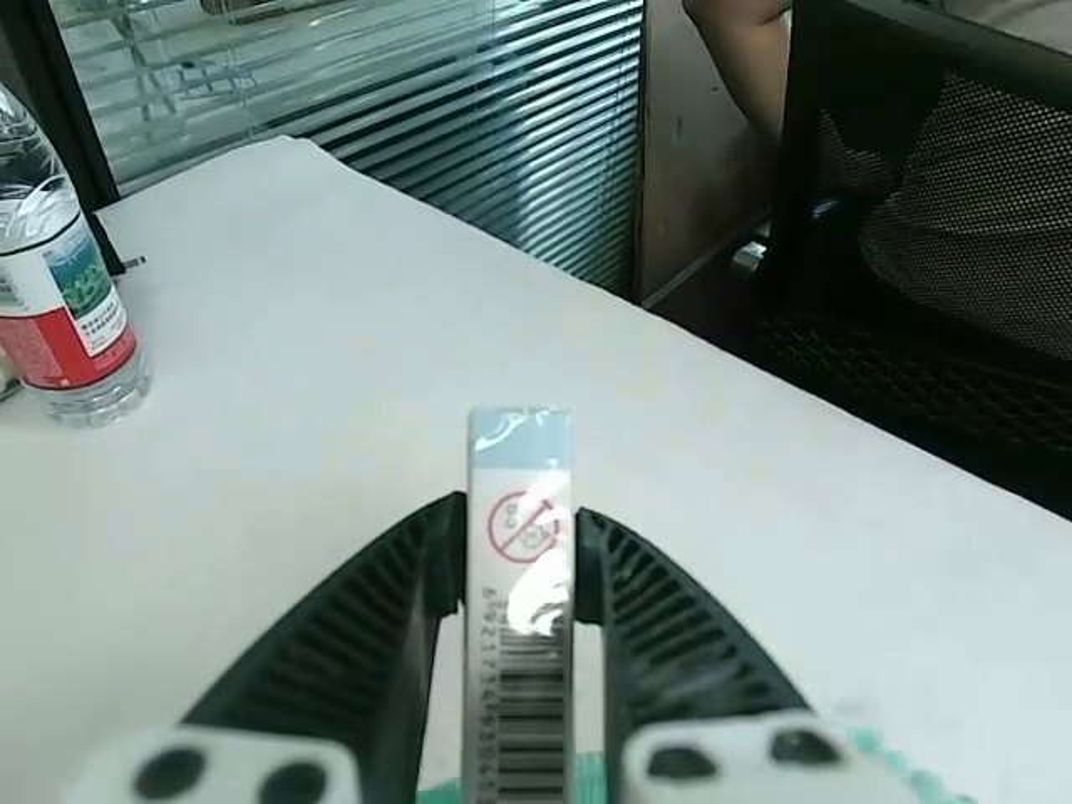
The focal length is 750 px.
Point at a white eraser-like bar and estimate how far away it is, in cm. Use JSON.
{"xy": [521, 555], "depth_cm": 12.8}
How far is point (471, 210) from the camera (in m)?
1.032
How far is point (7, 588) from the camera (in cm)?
36.8
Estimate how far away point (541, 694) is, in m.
0.129
